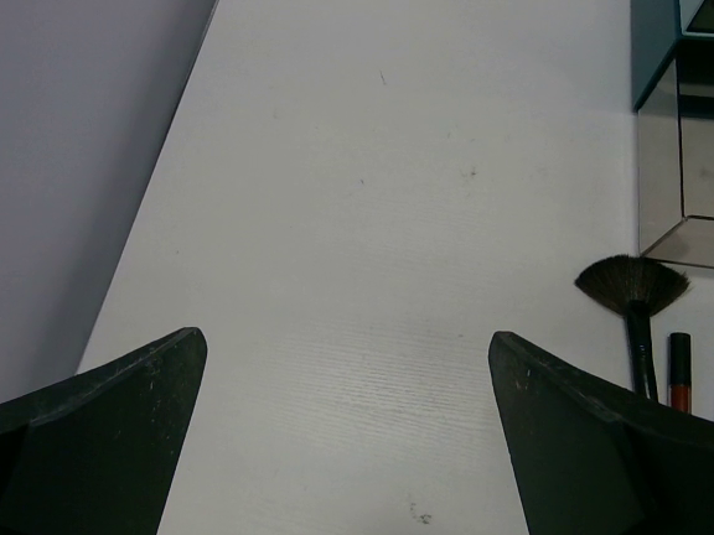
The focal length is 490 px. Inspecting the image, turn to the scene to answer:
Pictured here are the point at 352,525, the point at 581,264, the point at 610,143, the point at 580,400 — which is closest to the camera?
the point at 580,400

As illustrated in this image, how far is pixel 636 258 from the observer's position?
370 mm

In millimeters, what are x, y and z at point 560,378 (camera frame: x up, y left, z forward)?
(-23, -43, 100)

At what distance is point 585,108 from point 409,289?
0.760 feet

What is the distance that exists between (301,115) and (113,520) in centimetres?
40.9

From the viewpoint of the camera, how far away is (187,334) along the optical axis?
0.140 meters

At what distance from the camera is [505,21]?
1.563 feet

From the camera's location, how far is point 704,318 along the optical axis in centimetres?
35.0

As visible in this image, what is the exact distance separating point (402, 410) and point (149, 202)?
287mm

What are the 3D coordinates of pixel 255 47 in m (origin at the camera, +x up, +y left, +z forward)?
(0.222, 0.102, 0.496)

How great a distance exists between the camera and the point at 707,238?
32.2 cm

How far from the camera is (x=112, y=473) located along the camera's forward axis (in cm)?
9.7

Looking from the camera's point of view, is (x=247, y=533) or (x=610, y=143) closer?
(x=247, y=533)

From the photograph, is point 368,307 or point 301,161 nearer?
point 368,307

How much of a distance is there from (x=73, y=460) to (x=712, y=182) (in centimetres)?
47.0

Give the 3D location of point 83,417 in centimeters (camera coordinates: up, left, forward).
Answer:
(-2.7, 5.0, 8.7)

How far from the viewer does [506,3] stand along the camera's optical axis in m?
0.485

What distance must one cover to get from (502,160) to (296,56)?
229mm

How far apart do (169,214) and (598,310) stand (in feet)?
1.195

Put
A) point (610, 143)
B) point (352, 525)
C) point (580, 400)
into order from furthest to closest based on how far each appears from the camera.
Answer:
point (610, 143)
point (352, 525)
point (580, 400)

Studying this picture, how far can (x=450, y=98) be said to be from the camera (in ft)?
1.469

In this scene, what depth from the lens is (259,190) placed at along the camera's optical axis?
0.431 metres

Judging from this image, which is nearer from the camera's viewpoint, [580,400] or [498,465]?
[580,400]
